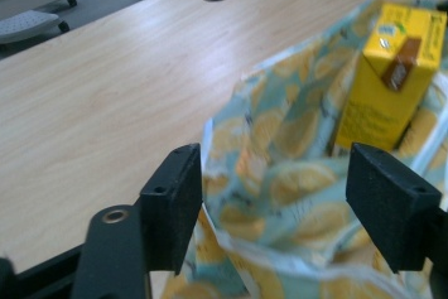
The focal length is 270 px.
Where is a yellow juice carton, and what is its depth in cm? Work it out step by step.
Location: (400, 56)
Edge pixels: (355, 69), (424, 90)
Size in the image = sqrt((424 - 355)^2 + (90 - 69)^2) = 72 px
Actual size ≈ 4.0 cm
Depth = focal length * actual size / size in the image = 270 * 4.0 / 72 = 15.0 cm
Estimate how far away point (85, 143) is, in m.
0.270
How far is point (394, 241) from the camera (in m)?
0.075
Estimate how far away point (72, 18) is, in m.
1.588
